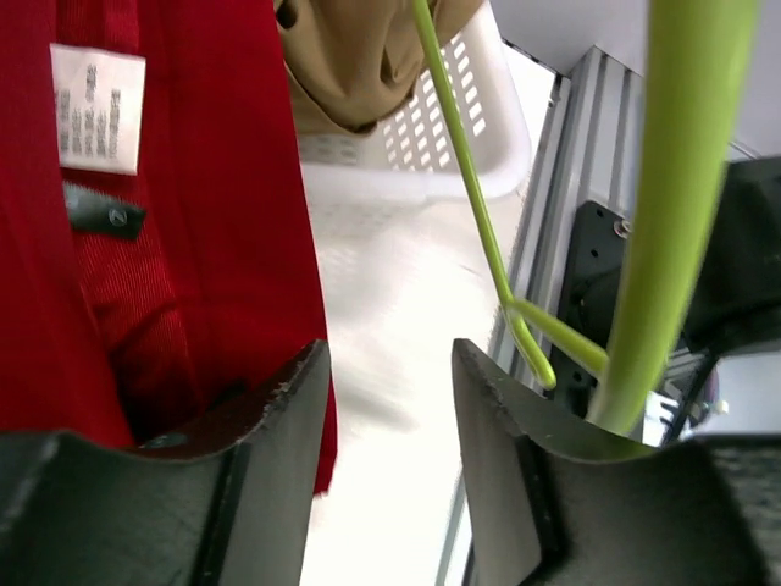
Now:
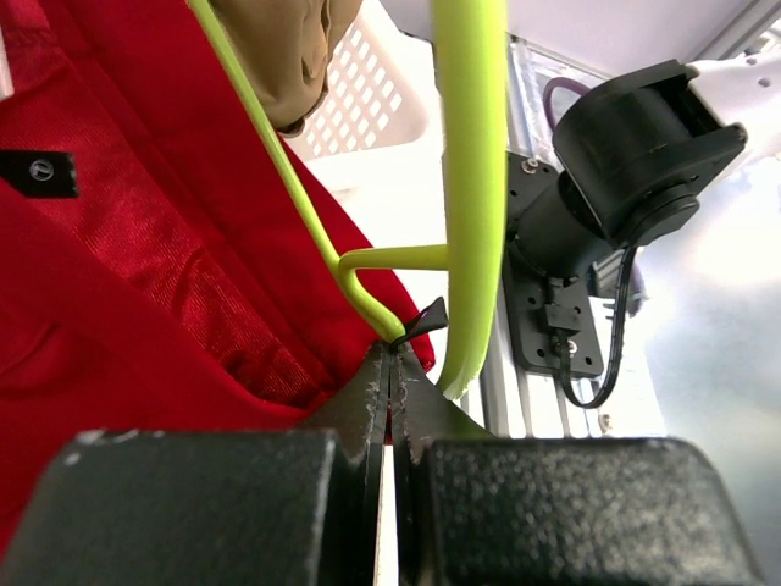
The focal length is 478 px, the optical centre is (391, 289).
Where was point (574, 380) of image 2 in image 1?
hidden
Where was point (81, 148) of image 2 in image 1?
hidden
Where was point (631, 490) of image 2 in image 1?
on the gripper
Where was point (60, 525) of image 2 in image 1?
on the gripper
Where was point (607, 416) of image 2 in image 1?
hidden
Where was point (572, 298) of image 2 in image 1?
hidden
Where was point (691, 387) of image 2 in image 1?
hidden
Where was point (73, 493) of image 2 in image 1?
on the gripper
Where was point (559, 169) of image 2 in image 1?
hidden
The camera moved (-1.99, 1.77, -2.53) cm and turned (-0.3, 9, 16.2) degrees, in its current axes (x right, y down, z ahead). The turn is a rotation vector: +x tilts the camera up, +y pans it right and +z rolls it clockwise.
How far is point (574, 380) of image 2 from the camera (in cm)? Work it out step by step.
Same point in image 1: hidden, so can't triangulate
Depth ~ 32.3 cm
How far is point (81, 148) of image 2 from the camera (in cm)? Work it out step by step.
Same point in image 1: hidden, so can't triangulate
Depth ~ 18.2 cm
